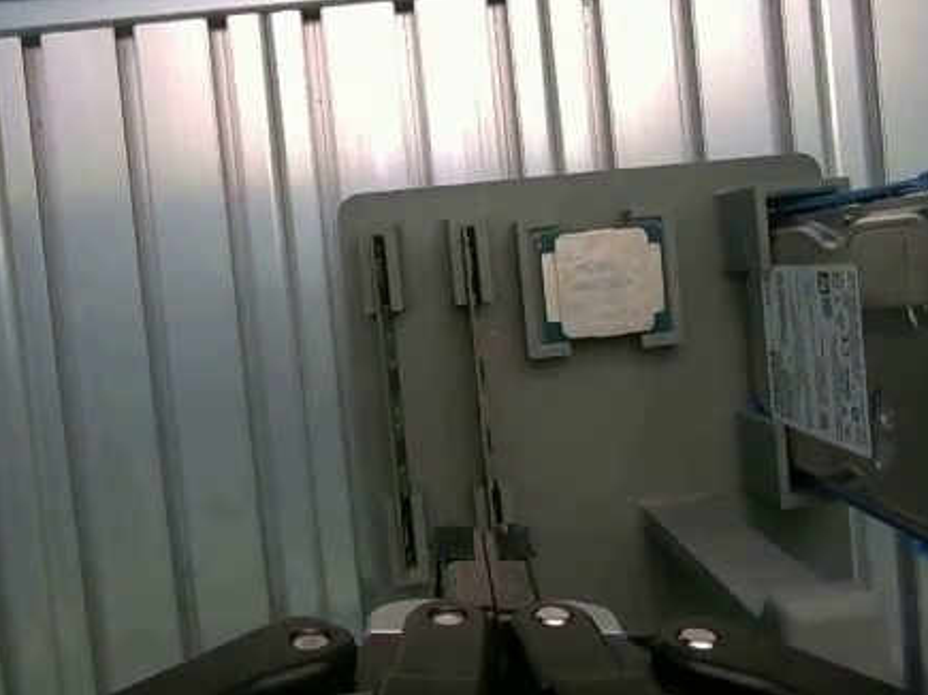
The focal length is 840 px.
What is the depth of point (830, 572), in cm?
36.3
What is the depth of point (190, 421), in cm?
36.1
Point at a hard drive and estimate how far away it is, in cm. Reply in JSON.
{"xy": [905, 384], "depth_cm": 24.1}
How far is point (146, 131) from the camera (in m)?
0.359
